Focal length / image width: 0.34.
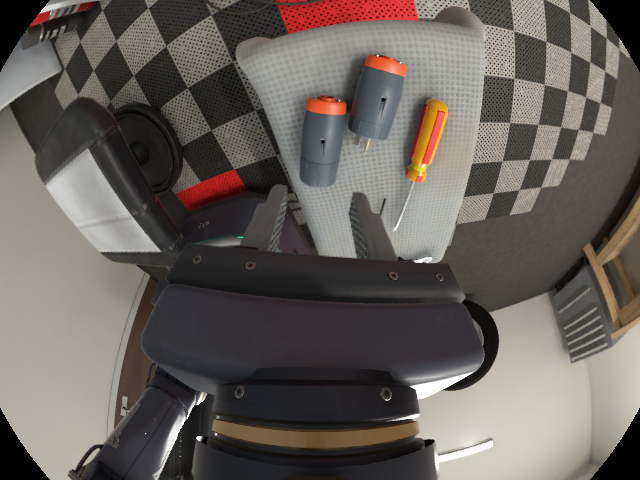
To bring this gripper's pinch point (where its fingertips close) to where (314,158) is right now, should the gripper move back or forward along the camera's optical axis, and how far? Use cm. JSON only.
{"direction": "forward", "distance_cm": 3.6}

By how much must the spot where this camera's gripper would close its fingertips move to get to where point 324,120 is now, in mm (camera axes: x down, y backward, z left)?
(-75, -11, -5)

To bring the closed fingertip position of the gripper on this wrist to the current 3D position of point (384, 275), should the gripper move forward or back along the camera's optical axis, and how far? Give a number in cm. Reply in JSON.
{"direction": "back", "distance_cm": 8.7}

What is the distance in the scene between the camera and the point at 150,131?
42.4 centimetres

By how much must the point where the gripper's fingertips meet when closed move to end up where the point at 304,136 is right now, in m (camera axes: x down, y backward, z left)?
(-0.067, -0.027, 0.014)

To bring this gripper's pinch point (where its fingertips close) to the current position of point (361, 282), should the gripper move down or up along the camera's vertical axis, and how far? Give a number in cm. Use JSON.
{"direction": "down", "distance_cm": 4.4}

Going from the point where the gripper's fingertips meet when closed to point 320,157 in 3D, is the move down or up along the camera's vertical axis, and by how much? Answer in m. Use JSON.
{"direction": "up", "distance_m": 0.048}

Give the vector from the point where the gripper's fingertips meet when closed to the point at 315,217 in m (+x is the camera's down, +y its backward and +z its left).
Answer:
(-0.003, -0.156, 0.006)

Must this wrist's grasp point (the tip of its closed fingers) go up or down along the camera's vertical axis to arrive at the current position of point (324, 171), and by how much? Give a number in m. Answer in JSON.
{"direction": "up", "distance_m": 0.038}

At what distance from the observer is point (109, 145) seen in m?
0.209

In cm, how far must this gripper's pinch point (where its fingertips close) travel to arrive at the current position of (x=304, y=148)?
7.0

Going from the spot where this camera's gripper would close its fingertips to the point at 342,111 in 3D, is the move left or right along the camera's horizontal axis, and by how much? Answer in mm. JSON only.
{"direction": "right", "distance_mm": 21}

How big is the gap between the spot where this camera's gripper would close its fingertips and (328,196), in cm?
12.8

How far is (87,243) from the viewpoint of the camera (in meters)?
0.793

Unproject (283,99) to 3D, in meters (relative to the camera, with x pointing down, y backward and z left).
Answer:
(-0.141, -0.185, 0.037)

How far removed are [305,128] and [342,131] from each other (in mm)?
34

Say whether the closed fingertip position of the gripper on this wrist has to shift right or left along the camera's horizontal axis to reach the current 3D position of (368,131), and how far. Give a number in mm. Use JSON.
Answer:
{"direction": "right", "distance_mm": 44}

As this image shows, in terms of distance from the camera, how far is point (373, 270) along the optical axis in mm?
76

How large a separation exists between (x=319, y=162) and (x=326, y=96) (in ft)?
0.215
